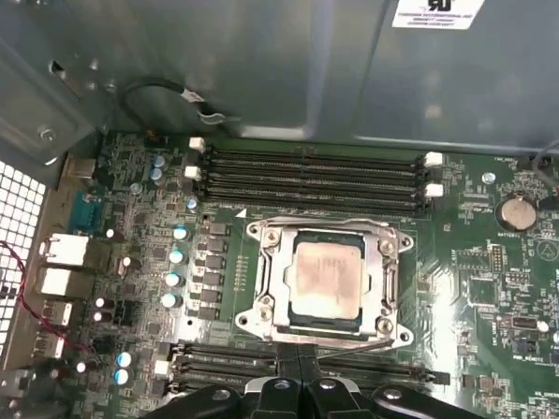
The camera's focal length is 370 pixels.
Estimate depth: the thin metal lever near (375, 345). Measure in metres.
0.210
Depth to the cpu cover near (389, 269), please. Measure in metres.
0.219
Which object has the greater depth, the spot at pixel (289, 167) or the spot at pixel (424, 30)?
spot at pixel (289, 167)
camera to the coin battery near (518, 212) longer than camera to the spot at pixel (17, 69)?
yes
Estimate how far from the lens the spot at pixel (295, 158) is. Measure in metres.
0.244
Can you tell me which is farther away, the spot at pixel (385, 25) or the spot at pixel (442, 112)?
spot at pixel (442, 112)
